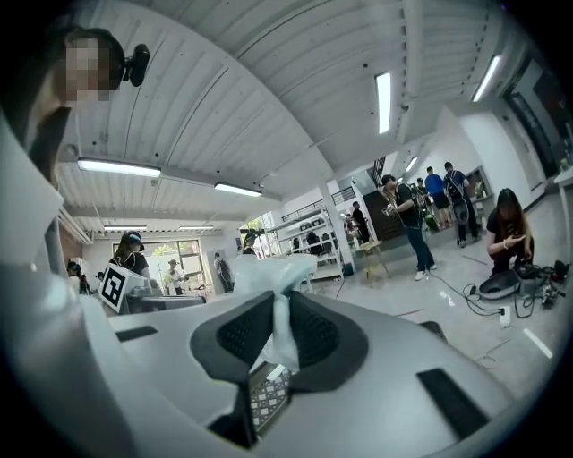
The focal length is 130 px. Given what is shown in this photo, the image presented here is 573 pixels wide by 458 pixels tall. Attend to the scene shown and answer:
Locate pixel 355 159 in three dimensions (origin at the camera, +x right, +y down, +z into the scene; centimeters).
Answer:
(195.5, -181.1, 320.0)

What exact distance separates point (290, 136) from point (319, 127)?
532mm

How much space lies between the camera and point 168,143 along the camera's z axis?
1.418 meters

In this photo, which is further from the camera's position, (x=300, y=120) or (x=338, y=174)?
(x=338, y=174)

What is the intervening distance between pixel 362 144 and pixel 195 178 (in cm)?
369.8

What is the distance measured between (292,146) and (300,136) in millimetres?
261

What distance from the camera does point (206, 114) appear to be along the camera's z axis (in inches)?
50.37

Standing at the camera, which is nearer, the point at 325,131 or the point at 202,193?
the point at 325,131

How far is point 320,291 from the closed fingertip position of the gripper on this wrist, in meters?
2.961

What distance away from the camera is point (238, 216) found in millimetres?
4740

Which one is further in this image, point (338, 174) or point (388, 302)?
point (338, 174)

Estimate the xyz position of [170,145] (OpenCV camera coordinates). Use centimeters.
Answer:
(-167.2, -119.7, 146.5)

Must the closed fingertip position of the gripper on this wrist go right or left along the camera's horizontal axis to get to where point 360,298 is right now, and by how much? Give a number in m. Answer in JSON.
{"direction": "right", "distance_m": 1.203}

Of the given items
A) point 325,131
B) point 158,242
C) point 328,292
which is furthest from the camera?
point 158,242

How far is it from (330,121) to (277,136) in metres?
0.954

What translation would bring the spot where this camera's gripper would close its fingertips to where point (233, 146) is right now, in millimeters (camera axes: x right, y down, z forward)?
(-832, -1384, 1872)

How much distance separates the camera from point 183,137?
57.07 inches

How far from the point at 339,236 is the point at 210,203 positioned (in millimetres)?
3713

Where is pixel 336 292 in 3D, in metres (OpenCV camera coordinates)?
(1.008, 1.270, 2.359)

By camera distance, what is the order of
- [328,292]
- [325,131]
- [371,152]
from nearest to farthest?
[325,131] < [328,292] < [371,152]

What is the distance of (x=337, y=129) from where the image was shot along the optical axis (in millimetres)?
2113

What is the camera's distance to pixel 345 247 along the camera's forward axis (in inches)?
132.13

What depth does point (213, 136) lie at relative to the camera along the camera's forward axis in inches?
65.42

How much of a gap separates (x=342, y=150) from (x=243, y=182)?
2492 mm

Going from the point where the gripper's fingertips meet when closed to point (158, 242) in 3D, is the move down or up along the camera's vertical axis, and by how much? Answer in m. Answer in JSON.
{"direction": "down", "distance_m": 0.566}

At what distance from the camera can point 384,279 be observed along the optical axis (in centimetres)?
205.3

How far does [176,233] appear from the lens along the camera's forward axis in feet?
14.135
